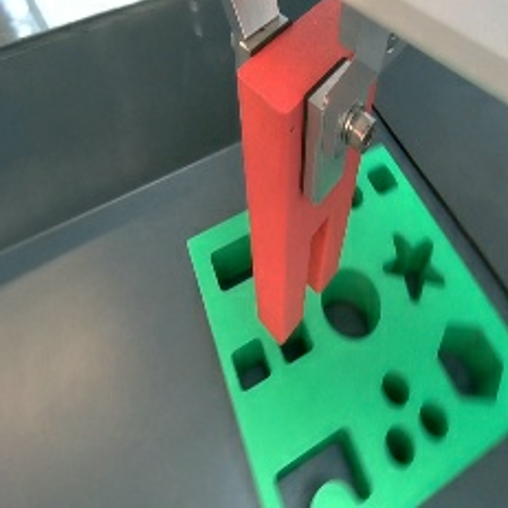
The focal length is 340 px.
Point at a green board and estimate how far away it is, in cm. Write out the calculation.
Pixel: (403, 368)
Edge pixels: (234, 405), (477, 287)
Apparent size = sqrt((477 - 234)**2 + (405 - 287)**2) = 270 px
True size ~ 22.7 cm
Distance from the camera = focal length * true size / apparent size = 340 * 22.7 / 270 = 28.6 cm
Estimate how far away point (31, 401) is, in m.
0.314
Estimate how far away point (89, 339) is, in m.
0.339
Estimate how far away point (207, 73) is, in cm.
39.7
